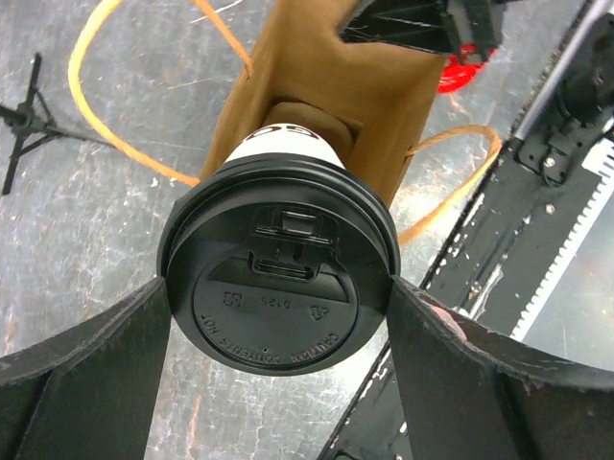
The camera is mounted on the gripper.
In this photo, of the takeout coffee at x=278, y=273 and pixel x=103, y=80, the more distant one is pixel x=103, y=80.
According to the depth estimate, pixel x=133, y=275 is 0.519 m from the camera.
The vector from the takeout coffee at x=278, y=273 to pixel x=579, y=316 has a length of 0.503 m.
